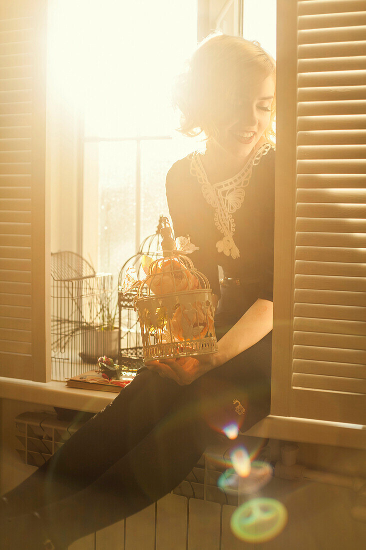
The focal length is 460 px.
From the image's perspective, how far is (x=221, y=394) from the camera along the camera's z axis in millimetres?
1043

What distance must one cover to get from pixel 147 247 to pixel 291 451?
4.60 ft

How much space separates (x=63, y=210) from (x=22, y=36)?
1.20 meters

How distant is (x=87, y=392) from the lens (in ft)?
4.31

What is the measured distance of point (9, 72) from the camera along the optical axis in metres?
1.30

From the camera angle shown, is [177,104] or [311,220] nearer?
[311,220]

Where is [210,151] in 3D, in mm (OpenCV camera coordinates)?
(81, -357, 1347)

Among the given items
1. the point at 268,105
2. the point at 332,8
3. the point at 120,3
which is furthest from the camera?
the point at 120,3

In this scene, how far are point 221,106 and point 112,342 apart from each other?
3.75ft

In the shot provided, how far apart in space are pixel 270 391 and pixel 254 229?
431mm

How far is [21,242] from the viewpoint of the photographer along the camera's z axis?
4.31ft

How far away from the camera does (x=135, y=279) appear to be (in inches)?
43.4

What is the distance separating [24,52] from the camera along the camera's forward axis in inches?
50.8

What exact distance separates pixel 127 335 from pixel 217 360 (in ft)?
3.93

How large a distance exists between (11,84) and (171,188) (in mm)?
530

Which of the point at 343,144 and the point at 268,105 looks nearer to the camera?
the point at 343,144

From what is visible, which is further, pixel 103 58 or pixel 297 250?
pixel 103 58

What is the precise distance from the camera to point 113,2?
2242 mm

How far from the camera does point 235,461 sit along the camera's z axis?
46.4 inches

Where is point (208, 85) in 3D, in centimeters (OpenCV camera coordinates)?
(7, -51, 125)

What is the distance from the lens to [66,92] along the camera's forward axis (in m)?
2.33

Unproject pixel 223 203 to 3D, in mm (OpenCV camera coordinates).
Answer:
(112, -199, 1287)

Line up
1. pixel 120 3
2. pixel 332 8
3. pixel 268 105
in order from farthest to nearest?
pixel 120 3 → pixel 268 105 → pixel 332 8
